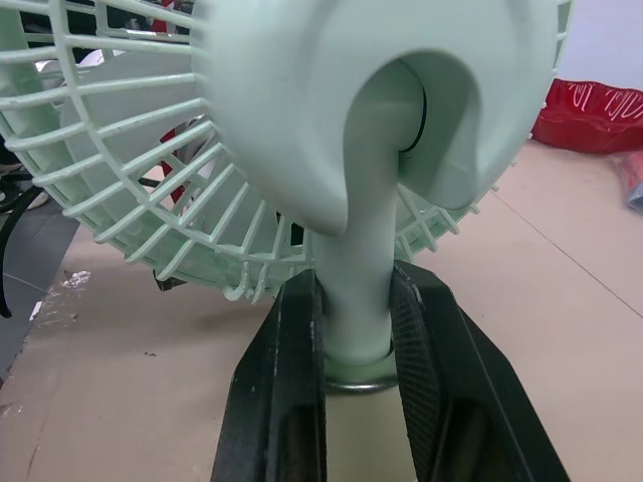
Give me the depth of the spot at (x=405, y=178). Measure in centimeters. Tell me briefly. The spot at (x=405, y=178) appears at a camera distance of 7.4 centimeters.
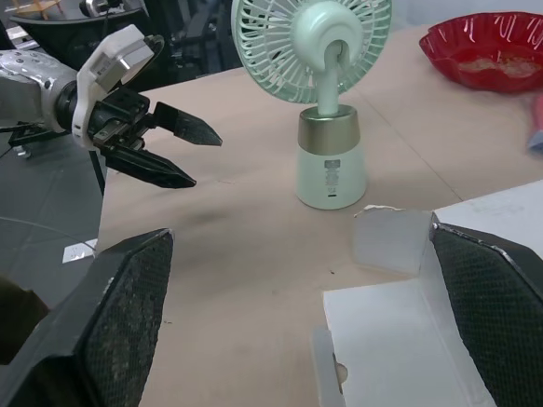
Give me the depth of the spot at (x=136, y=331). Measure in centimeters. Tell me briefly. The spot at (x=136, y=331) appears at a camera distance of 7.3 centimeters.
